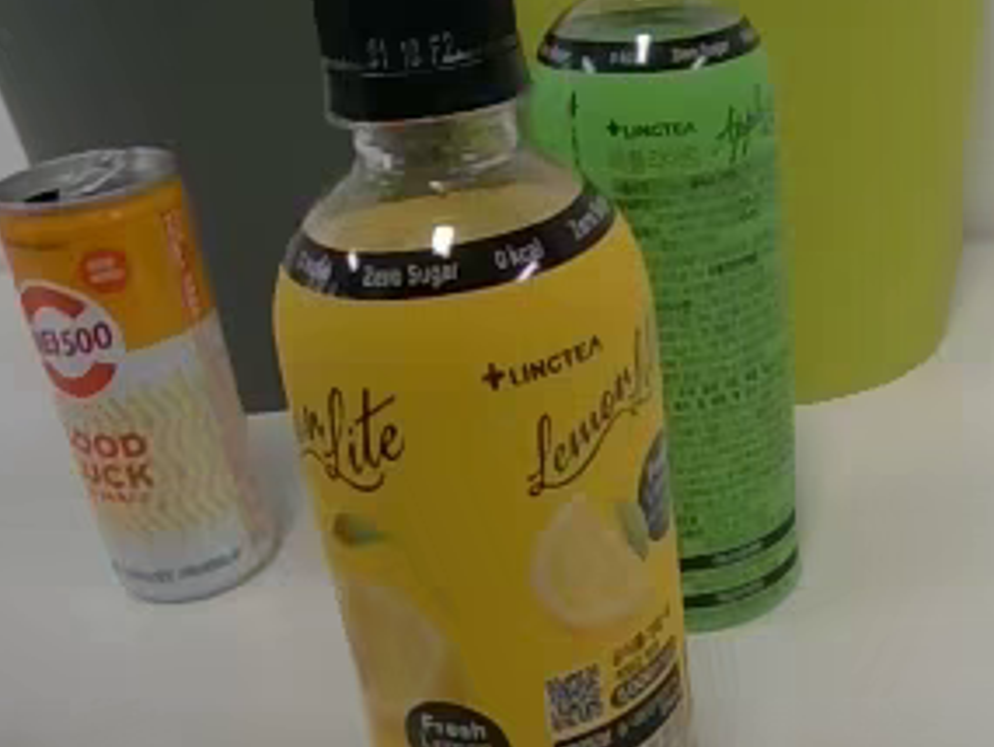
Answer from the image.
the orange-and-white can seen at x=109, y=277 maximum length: 14.1 centimeters.
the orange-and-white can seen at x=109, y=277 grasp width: 5.0 centimeters.
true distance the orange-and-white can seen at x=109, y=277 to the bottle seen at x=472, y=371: 22.3 centimeters.
